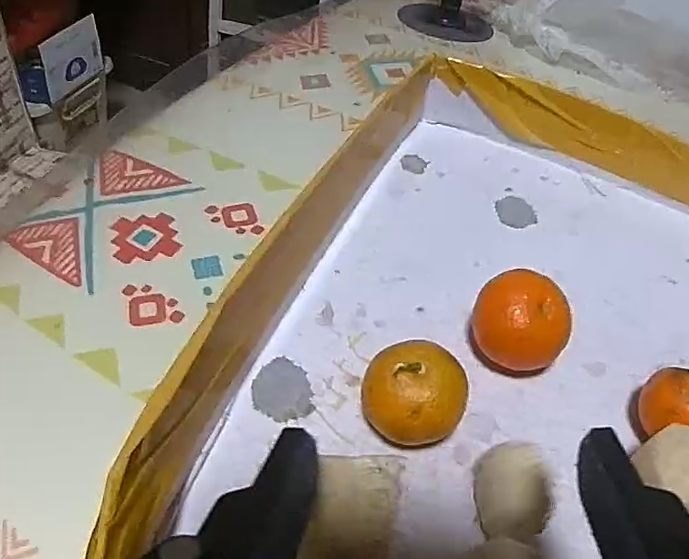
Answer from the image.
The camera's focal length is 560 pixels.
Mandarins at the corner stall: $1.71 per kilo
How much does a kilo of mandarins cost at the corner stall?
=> $1.71
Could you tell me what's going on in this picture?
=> A gripper with two black fingers is over a stained white tray edged with shiny yellow-brown tape, holding some orange citrus fruits and pale beige pieces, on a patterned tabletop.
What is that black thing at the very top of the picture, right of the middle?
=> It's a round, dark base with a post rising from it.
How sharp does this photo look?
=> Slightly soft and grainy
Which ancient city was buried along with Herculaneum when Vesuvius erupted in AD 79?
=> Pompeii
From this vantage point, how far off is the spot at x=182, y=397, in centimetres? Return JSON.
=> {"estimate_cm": 14.9}
